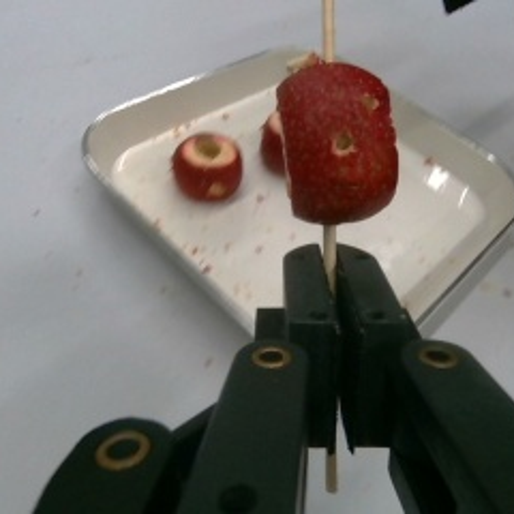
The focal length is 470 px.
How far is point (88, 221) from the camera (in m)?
0.182
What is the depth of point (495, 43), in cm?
34.0
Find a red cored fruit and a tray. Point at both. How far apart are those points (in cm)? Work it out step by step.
Red cored fruit: pixel (208, 155), depth ≈ 18.9 cm
Tray: pixel (435, 236), depth ≈ 20.3 cm
Offset in the image plane ≈ 10.2 cm
Depth offset = 20.3 - 18.9 = 1.4 cm
Distance = sqrt(offset in the image plane^2 + depth offset^2) = sqrt(10.2^2 + 1.4^2) = 10.3 cm
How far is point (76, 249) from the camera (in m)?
0.173
